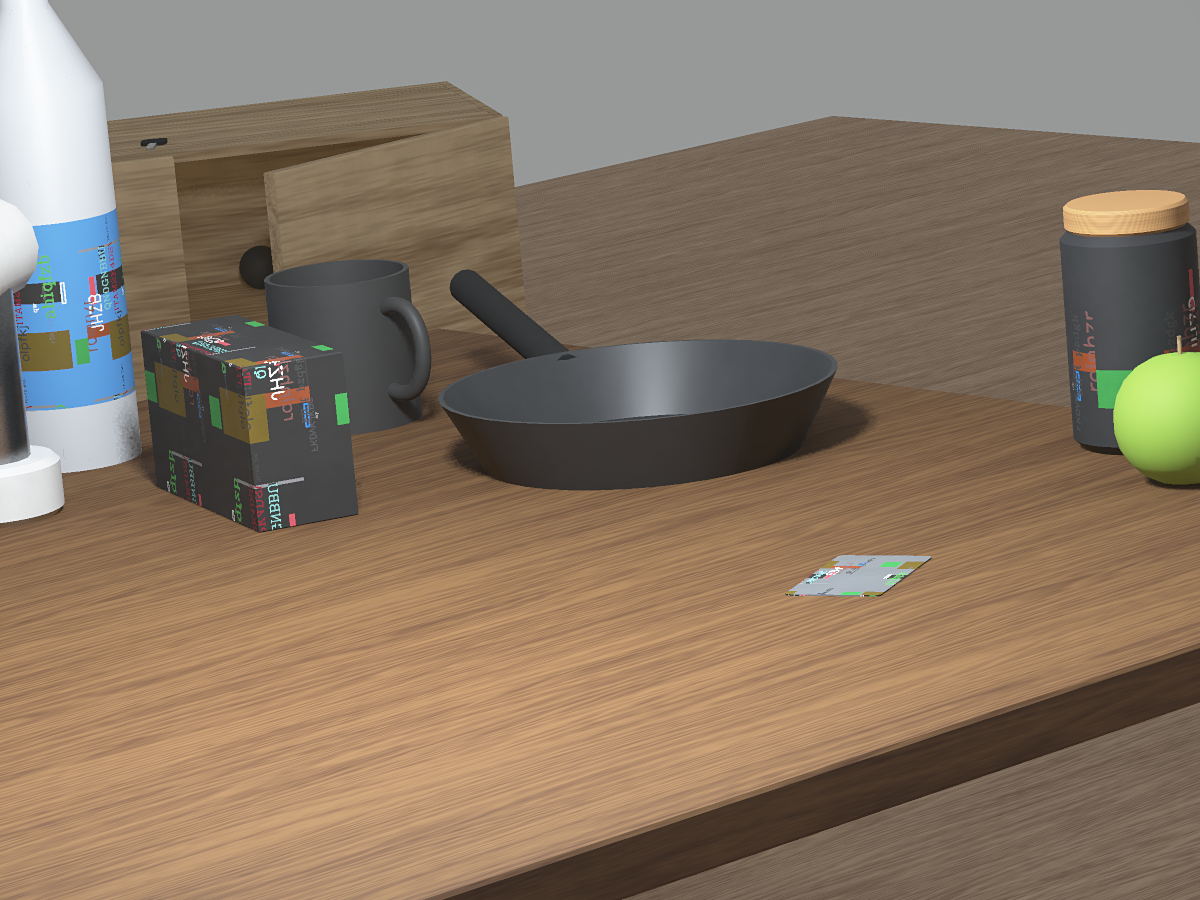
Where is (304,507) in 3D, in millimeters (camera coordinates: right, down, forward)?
(-171, 33, 3124)

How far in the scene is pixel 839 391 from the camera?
3371 millimetres

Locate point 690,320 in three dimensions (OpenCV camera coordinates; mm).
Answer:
(131, -188, 7837)

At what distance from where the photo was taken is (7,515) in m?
3.185

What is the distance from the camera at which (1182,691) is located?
8.765ft

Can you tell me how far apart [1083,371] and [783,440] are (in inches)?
7.27

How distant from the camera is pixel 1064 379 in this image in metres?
7.183

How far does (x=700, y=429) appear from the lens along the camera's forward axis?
10.250 feet

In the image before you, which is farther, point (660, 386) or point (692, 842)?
point (660, 386)

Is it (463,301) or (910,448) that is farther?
(463,301)

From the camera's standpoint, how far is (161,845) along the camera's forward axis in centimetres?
248.1

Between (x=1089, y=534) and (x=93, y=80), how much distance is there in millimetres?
744

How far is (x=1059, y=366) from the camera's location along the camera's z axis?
7271 millimetres

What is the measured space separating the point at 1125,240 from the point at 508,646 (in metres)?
0.504

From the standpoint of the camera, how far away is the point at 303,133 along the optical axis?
5.063 m

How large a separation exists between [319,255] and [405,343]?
59.54 inches

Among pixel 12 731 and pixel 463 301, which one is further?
pixel 463 301
